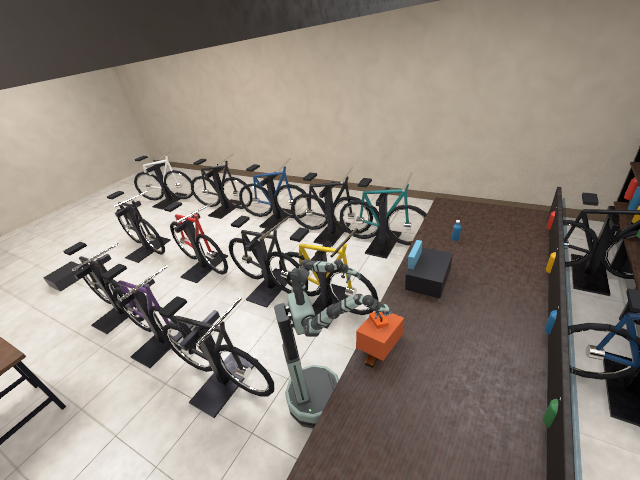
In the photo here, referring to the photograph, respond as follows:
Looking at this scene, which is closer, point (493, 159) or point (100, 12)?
point (100, 12)

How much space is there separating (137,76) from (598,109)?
9191mm

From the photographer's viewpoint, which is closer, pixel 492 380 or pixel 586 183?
pixel 492 380

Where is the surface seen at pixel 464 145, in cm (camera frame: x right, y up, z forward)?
(232.5, 152.1, 539.0)

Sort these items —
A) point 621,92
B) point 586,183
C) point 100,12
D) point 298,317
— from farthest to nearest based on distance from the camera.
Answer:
1. point 586,183
2. point 621,92
3. point 298,317
4. point 100,12

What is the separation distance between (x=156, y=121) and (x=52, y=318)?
228.92 inches

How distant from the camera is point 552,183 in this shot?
5080mm

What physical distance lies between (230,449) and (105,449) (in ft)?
3.951

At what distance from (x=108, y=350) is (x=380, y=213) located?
396.1 cm

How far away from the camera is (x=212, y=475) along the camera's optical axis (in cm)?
281.6

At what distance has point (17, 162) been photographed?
708.9 centimetres

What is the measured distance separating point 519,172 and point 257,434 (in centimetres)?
511.6

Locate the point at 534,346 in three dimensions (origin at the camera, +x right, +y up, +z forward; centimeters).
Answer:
(149.4, -74.2, 233.2)

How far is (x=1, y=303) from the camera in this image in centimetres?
514.1

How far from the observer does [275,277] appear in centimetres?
449.3

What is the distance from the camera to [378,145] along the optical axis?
6103 mm

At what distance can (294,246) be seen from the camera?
5.459 meters

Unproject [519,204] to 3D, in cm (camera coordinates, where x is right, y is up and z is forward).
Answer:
(325.1, 57.8, 545.9)

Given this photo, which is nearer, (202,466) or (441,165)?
(202,466)

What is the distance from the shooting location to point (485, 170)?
5.444 metres

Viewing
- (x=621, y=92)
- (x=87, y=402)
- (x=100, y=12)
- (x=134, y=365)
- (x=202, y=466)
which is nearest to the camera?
(x=100, y=12)

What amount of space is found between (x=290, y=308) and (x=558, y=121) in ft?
15.256

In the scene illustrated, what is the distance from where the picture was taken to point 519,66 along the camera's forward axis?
14.781ft
